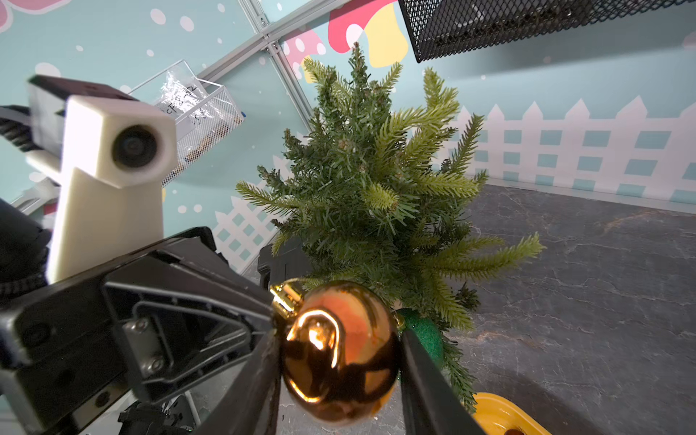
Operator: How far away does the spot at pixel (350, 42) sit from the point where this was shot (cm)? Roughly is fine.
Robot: 58 cm
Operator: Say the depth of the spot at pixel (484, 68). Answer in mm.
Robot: 446 mm
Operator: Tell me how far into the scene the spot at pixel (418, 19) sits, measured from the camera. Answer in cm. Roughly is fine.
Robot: 29 cm
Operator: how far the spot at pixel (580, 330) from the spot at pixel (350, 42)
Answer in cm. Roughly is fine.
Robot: 66 cm
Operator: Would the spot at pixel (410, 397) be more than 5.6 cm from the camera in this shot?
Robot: yes
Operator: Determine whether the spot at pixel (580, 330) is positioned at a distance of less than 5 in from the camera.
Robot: no
